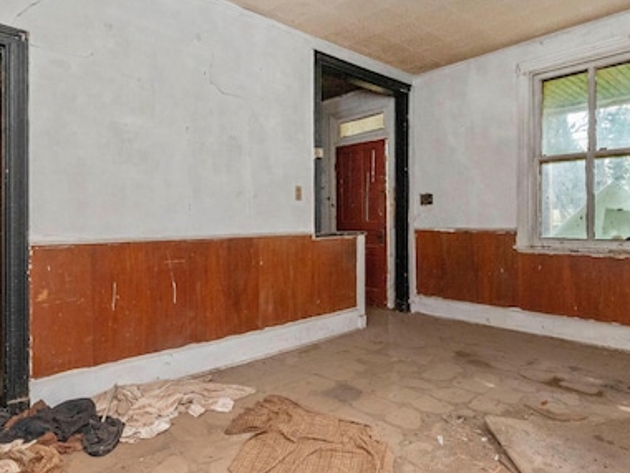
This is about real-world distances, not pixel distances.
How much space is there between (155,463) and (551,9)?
14.3 feet

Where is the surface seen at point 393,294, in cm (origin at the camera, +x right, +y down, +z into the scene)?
(97, 72, 554)

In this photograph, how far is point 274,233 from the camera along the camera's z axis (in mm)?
3788

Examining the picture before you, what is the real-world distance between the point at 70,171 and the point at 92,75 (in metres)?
0.63

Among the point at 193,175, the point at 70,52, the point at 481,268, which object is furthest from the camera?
the point at 481,268

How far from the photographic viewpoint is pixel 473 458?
218cm

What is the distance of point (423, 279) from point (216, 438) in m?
3.54

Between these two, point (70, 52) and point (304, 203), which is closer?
point (70, 52)

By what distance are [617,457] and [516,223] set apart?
2.69m

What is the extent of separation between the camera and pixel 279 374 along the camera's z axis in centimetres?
328

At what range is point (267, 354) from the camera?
146 inches

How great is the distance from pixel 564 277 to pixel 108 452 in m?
4.03

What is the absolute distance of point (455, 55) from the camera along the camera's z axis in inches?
184

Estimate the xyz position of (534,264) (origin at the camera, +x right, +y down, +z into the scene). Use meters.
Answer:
(2.16, 0.27, 4.42)

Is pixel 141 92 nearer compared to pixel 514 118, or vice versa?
pixel 141 92

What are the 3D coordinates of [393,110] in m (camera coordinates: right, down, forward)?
(0.96, -1.59, 5.39)

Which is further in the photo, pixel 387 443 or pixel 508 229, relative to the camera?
pixel 508 229

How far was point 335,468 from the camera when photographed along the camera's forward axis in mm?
2025

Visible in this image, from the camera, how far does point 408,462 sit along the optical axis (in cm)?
213

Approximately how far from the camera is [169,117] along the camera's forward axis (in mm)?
2996

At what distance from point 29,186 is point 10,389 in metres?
1.14

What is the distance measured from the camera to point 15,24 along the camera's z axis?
2.30 m

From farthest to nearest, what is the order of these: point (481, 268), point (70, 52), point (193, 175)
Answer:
point (481, 268) → point (193, 175) → point (70, 52)
